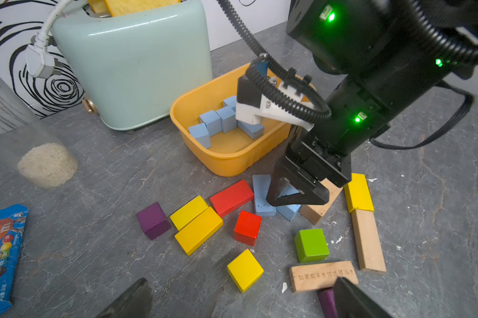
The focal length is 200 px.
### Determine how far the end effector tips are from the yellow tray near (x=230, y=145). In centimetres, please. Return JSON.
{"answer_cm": 28}

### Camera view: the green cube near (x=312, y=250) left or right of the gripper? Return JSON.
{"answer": "right"}

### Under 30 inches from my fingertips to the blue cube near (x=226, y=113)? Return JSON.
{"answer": true}

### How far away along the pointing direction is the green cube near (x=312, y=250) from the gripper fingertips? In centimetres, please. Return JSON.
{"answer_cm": 10}

